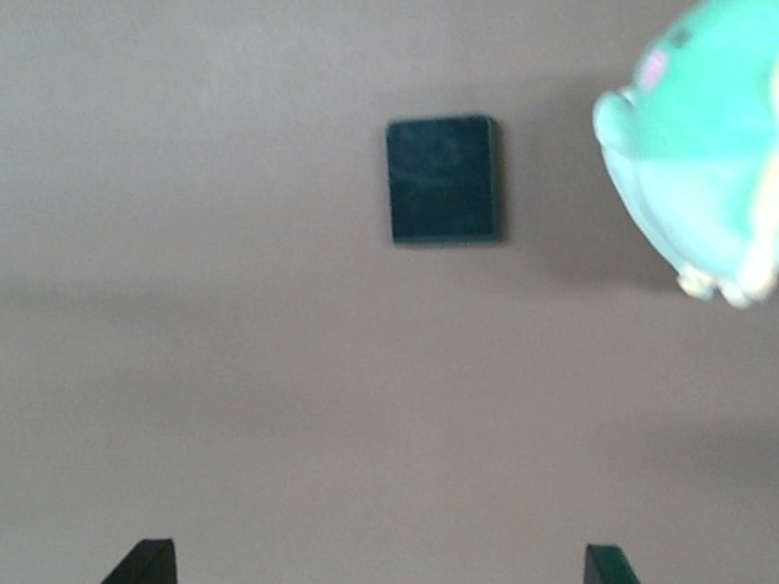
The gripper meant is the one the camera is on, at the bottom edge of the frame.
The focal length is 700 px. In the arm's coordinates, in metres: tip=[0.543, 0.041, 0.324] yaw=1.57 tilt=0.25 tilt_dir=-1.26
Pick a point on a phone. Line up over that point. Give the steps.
Phone: at (445, 178)
Where the gripper would land: (523, 306)
Gap right in the picture ≈ -0.051 m
Gap up in the picture ≈ 0.087 m
Picture right, in the arm's axes = (cos(yaw), sin(yaw)) = (cos(1.57), sin(1.57)) = (0.001, 1.000)
Picture up, in the arm's axes = (-sin(yaw), cos(yaw)) = (-1.000, 0.001)
Move = gap right × picture right + gap up × picture up = -0.051 × (0.001, 1.000) + 0.087 × (-1.000, 0.001) = (-0.087, -0.051) m
Goal = tip + move = (0.543, 0.041) + (-0.087, -0.051) = (0.456, -0.010) m
Distance to move = √((-0.087)² + (-0.051)²) = 0.101 m
Lined up to begin with (within 0.02 m)? 0.101 ≥ 0.02, so no
